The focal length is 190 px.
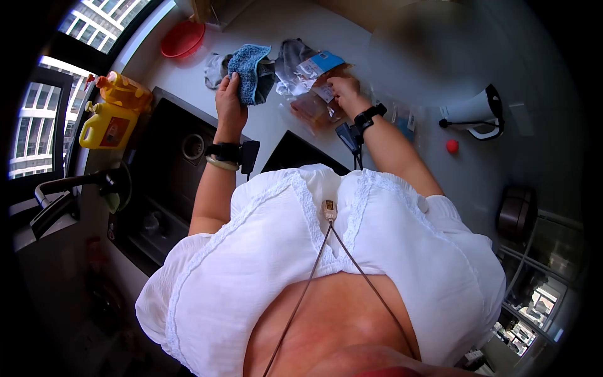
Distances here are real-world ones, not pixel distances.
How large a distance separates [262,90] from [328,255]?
0.351 meters

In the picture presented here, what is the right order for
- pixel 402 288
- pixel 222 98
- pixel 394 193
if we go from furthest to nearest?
pixel 222 98, pixel 394 193, pixel 402 288

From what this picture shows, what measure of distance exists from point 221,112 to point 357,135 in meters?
0.276

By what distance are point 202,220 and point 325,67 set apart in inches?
18.78

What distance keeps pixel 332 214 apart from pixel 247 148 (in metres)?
0.244

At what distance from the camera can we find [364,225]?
18.1cm

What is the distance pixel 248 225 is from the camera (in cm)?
19.5

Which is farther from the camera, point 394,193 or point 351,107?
point 351,107

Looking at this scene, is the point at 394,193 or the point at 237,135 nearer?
the point at 394,193

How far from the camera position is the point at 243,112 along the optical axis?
364mm

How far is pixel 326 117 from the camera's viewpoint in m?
0.481

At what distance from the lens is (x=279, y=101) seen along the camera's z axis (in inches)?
18.84

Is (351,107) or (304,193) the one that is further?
(351,107)

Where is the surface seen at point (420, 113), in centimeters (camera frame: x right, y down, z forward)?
(39.9, -27.5, 51.9)

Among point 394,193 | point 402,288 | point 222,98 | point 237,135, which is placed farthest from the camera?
point 237,135

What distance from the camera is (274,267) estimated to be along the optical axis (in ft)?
0.512

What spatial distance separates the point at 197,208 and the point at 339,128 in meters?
0.334

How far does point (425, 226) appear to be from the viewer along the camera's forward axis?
17.5 centimetres

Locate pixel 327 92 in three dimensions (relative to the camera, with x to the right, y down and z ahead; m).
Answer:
(0.066, -0.274, 0.460)

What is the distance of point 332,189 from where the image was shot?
0.251m

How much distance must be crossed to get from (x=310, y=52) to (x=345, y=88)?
209 millimetres

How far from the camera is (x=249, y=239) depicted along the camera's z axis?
18.1cm

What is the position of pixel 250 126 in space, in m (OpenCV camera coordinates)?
(-0.146, -0.191, 0.502)
